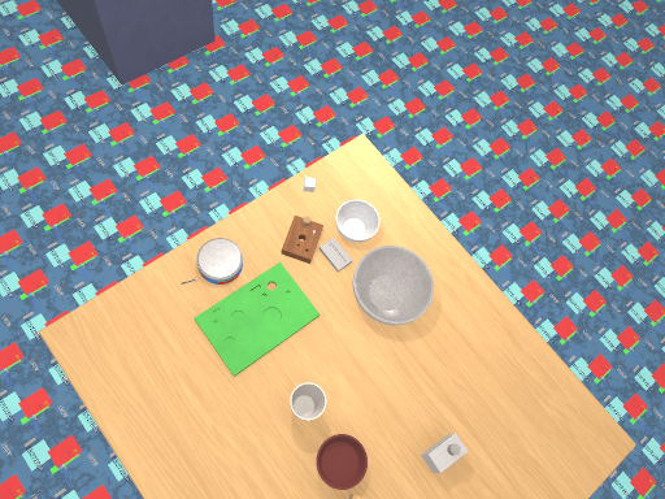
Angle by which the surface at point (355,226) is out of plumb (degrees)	89°
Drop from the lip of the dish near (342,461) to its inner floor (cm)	2.4cm
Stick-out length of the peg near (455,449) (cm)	1.8cm
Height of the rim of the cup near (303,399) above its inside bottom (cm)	7.4cm
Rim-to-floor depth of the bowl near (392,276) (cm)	5.7cm
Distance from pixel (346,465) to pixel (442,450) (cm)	16.8cm
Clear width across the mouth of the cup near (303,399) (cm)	5.6cm
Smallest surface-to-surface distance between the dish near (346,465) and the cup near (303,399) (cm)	4.2cm
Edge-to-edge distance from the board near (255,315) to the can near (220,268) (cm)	2.0cm
